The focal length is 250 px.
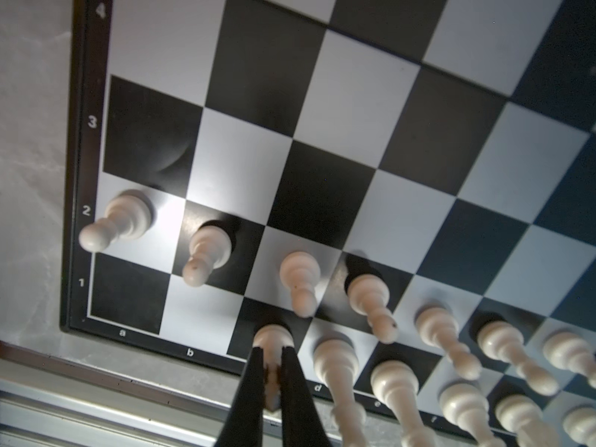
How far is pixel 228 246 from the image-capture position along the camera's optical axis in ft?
0.308

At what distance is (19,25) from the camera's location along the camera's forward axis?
0.081m

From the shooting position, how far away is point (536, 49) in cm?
8.5

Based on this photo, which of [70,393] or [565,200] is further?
[70,393]

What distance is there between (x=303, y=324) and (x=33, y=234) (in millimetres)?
132

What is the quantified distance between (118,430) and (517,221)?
9.67 inches

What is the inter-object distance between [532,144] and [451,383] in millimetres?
103

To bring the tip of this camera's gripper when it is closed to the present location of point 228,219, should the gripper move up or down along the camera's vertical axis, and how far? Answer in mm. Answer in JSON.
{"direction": "up", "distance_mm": 49}

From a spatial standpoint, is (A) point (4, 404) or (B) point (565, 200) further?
(A) point (4, 404)

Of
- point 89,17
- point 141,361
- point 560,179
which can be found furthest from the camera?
point 141,361

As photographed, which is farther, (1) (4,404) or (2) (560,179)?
(1) (4,404)

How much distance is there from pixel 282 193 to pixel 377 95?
0.144 feet

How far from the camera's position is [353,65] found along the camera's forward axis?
0.266 feet

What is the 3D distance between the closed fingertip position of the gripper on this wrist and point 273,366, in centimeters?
0.3

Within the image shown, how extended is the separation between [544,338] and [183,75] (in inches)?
7.04

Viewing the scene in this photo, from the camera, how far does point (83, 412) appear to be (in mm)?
150

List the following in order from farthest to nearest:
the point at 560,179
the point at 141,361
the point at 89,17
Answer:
1. the point at 141,361
2. the point at 560,179
3. the point at 89,17

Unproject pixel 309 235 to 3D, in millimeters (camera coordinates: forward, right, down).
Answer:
(99, 4, 4)

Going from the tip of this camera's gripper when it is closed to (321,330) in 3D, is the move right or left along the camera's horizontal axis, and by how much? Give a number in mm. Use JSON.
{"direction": "right", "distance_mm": 21}

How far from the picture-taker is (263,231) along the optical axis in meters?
0.097

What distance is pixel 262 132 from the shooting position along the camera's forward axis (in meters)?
0.085

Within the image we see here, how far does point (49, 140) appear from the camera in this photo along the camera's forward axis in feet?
0.309

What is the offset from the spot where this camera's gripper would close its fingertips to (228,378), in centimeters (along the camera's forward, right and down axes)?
(4.9, -3.0, 3.6)

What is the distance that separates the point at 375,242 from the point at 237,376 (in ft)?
0.287

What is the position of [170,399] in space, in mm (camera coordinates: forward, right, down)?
(170, -89, 114)

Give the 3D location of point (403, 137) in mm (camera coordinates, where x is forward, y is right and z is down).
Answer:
(90, 36, -28)

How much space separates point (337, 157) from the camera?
0.296 feet
